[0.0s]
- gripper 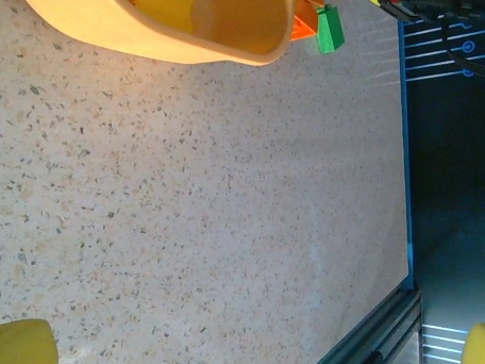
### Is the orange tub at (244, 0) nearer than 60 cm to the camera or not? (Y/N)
Y

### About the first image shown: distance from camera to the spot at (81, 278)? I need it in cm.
21.6 cm

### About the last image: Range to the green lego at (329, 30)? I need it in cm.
41.6 cm

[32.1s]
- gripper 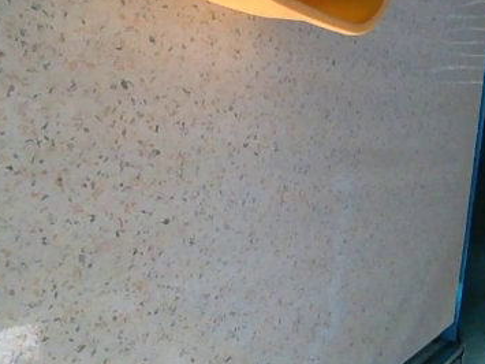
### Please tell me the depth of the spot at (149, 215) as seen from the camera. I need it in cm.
26.1 cm

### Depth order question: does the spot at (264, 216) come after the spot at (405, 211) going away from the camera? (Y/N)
N

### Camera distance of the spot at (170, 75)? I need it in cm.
25.6 cm

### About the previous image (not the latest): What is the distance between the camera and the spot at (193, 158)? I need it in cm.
28.3 cm

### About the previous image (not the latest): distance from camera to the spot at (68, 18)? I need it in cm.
18.3 cm

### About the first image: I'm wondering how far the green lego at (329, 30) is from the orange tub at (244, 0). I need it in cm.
17.0 cm

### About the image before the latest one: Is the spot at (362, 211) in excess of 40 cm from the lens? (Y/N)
Y

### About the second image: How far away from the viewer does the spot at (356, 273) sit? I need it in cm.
45.9 cm

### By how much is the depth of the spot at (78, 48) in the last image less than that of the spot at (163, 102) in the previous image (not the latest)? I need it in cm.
4.9 cm

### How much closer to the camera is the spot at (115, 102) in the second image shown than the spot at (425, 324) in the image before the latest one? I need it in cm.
48.1 cm

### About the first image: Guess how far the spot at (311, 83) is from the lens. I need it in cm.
41.7 cm

